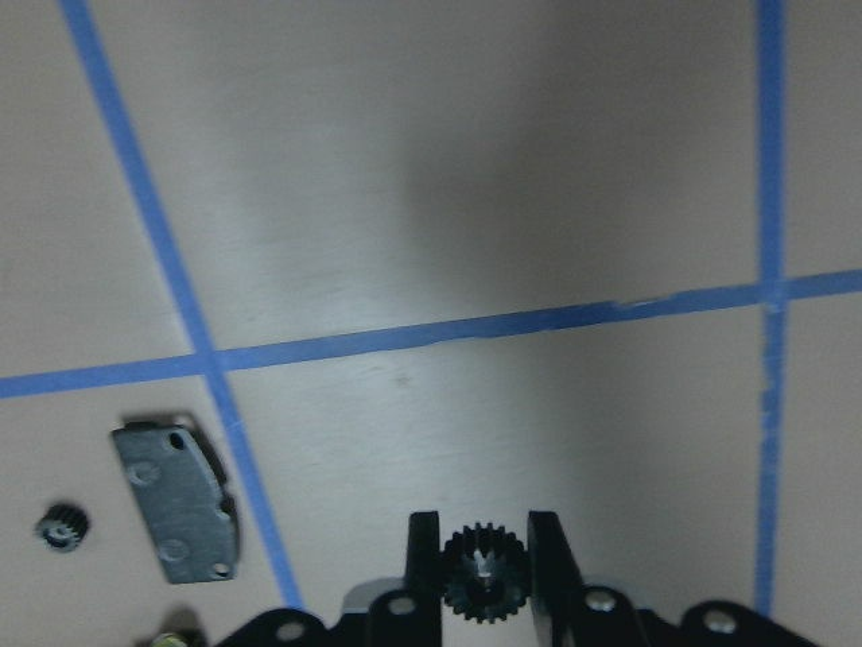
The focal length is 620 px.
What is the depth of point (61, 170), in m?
0.24
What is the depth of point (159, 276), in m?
0.26
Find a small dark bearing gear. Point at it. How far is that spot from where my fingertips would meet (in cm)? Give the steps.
Where the fingertips would meet: at (483, 550), depth ≈ 16.0 cm
Small dark bearing gear: at (486, 562), depth ≈ 14.2 cm
Ahead = object depth - fingertip depth = 14.2 - 16.0 = -1.8 cm
Right of the fingertips ≈ -0.1 cm
Down from the fingertips ≈ -0.4 cm
Total distance = √(ahead² + right² + down²) = √((-1.8)² + (-0.1)² + (-0.4)²) = 1.8 cm
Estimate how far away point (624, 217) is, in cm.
24.7
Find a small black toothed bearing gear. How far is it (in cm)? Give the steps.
Location: (63, 526)
Opposite edges: (48, 547), (78, 509)
Span in pixels = √((78 - 48)² + (547 - 509)²) = 48 px
True span ≈ 2.3 cm
Depth = focal length · true span / span in pixels = 620 · 2.3 / 48 = 29.7 cm
